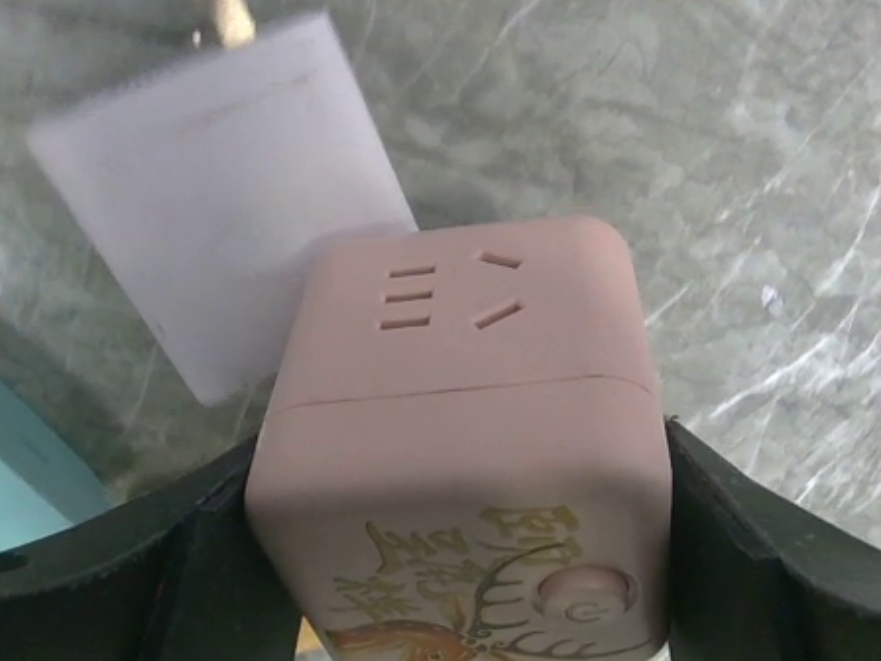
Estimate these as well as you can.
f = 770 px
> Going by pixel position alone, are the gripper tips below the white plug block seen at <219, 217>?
Yes.
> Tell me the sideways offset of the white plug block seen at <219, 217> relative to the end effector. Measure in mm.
50 mm left.
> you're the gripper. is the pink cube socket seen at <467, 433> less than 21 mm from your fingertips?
No.
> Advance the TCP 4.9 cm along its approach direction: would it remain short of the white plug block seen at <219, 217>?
No.
